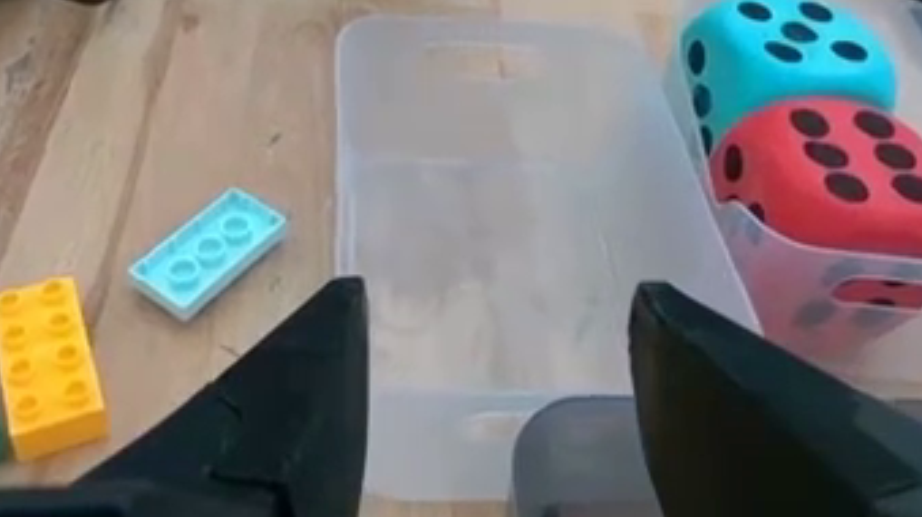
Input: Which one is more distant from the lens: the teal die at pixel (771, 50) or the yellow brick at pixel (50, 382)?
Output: the teal die
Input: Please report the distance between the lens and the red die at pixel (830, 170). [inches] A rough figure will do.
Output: around 13 inches
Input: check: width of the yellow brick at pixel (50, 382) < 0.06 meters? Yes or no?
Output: yes
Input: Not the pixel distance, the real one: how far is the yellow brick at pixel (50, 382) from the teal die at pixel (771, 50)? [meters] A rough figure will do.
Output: around 0.33 meters
